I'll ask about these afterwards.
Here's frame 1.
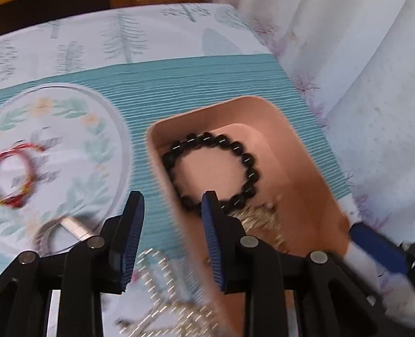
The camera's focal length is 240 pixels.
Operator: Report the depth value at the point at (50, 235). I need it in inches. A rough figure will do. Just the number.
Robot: 7
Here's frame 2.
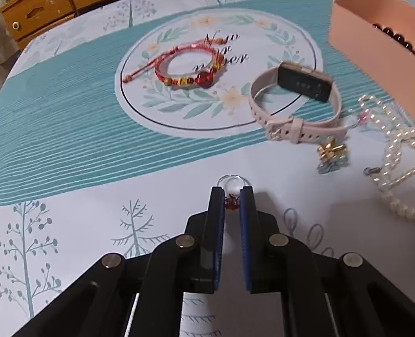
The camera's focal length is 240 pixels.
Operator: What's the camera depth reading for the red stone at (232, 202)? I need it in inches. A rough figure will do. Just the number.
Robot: 5
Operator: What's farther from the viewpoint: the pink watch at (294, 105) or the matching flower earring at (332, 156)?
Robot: pink watch
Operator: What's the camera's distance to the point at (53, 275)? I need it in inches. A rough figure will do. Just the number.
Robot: 5
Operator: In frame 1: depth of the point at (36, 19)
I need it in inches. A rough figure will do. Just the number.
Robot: 22
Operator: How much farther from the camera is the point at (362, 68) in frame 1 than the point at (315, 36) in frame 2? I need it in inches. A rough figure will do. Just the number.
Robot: 3
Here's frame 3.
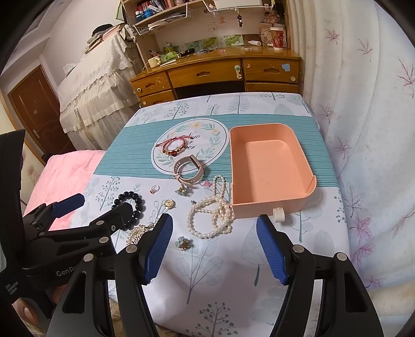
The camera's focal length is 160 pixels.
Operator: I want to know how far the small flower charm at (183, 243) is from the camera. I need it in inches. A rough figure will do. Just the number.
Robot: 10
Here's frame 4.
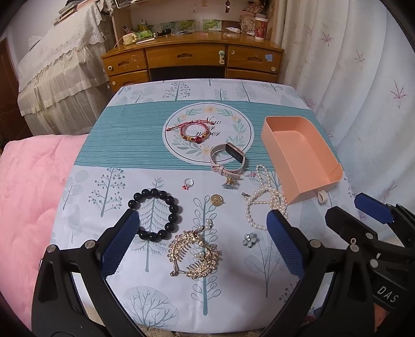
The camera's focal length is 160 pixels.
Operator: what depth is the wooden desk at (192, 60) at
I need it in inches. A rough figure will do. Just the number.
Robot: 32
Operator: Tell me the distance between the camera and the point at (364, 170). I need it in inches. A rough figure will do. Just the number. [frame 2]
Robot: 5
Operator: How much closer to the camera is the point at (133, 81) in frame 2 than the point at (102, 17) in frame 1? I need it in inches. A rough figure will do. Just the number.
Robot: 3
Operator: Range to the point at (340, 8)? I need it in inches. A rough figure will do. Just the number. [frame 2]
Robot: 6
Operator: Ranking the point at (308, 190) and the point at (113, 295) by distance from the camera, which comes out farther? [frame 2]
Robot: point at (308, 190)
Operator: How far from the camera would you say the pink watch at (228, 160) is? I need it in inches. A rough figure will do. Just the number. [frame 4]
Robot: 12
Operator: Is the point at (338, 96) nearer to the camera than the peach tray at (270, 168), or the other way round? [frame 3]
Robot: peach tray at (270, 168)
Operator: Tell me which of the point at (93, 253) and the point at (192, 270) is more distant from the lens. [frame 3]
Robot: point at (192, 270)
